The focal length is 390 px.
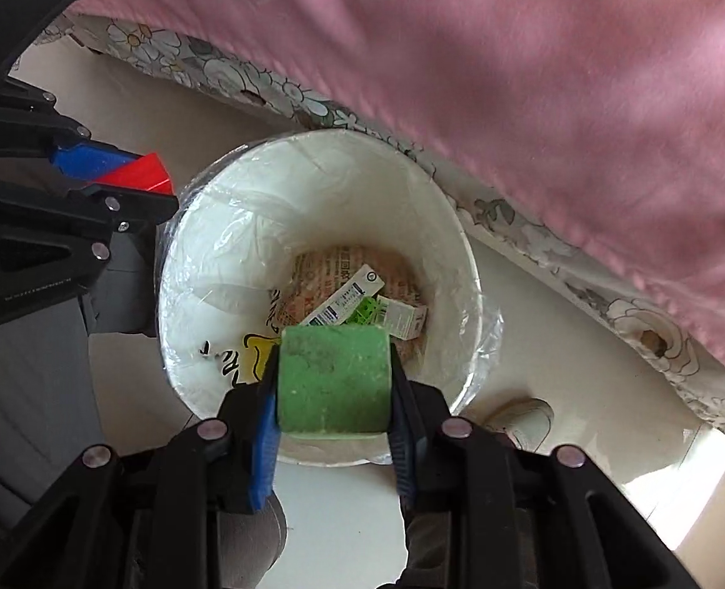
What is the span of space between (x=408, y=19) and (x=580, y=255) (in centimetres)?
15.2

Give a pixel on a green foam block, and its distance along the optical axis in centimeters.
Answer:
(334, 381), 9.7 centimeters

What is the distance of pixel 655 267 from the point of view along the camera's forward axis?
0.399 ft

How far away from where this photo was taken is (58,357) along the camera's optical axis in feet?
0.691

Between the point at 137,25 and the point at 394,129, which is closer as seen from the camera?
the point at 394,129

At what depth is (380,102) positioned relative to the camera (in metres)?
0.154

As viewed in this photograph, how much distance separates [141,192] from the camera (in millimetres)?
137

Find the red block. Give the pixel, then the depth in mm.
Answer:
(137,178), 146 mm

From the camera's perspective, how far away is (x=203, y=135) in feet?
1.985

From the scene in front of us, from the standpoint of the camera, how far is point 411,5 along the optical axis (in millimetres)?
96

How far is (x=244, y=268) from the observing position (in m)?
0.379

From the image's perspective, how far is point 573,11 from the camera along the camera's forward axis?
70mm

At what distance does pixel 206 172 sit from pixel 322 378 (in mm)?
239

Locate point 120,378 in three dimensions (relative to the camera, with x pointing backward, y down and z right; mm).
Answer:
(-582, 161, -429)

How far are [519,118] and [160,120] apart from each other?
0.730 meters

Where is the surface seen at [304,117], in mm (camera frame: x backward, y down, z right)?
(-280, -141, -45)

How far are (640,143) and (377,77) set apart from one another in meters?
0.104

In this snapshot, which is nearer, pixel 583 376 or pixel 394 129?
pixel 394 129

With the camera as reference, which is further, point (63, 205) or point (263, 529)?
point (263, 529)
